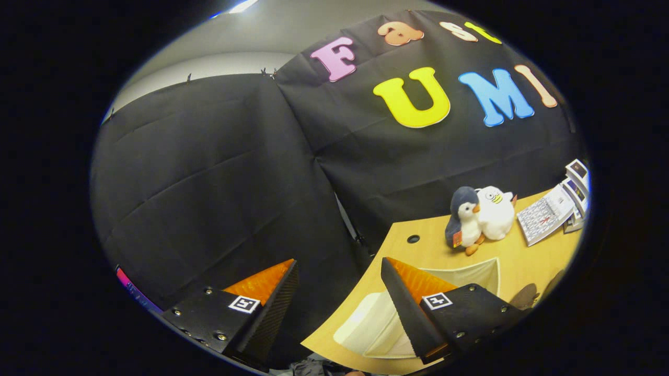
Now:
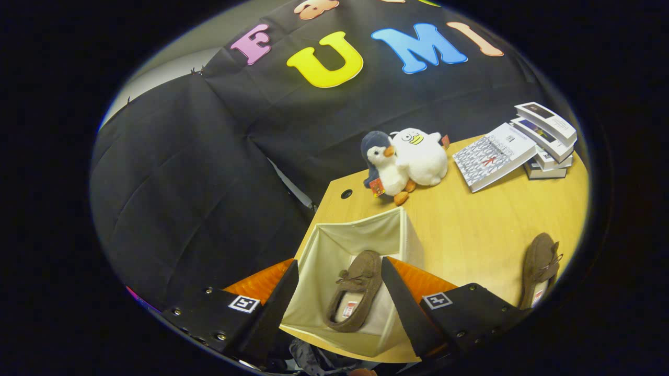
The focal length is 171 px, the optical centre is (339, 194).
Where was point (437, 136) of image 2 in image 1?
[510, 195]
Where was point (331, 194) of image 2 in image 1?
[395, 235]
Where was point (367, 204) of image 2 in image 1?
[437, 252]
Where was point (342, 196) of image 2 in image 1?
[408, 240]
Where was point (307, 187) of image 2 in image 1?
[364, 223]
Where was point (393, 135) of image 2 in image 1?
[477, 191]
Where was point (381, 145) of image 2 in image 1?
[473, 202]
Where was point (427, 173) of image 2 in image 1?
[499, 229]
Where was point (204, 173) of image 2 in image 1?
[265, 186]
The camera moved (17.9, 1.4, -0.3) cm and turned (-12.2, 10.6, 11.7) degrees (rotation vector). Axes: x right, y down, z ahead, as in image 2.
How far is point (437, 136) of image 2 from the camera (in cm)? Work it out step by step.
Same point in image 1: (510, 195)
Lens distortion: too large to triangulate
Depth by eye ≈ 45.4 cm
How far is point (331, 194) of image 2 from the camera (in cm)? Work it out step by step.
Same point in image 1: (395, 235)
Lens distortion: too large to triangulate
Depth by eye ≈ 83.7 cm
